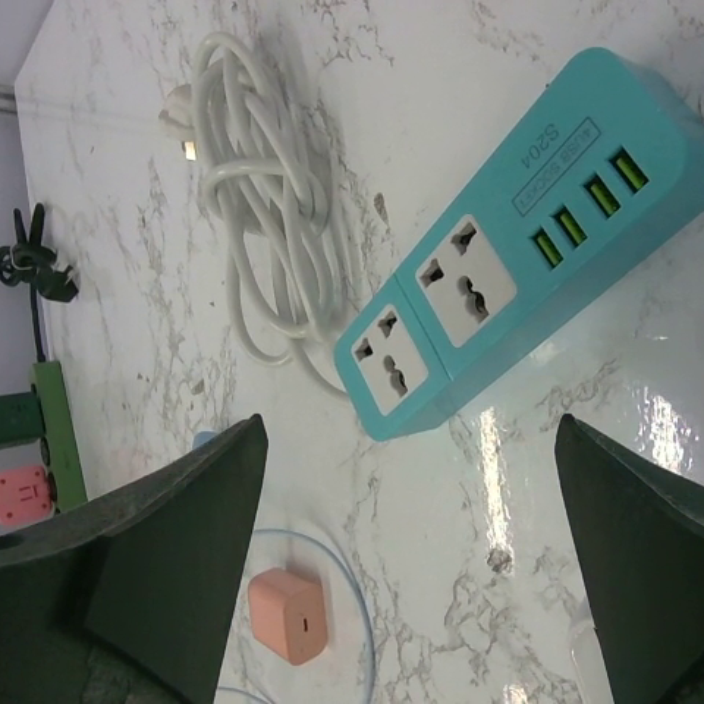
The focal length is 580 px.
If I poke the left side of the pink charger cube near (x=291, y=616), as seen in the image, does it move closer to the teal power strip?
yes

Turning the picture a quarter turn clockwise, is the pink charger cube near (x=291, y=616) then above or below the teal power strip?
above

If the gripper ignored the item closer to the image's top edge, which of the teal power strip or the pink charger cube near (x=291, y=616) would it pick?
the pink charger cube

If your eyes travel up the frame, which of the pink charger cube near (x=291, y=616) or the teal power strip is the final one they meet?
the teal power strip

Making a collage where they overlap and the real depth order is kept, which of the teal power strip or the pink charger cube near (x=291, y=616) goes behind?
the pink charger cube

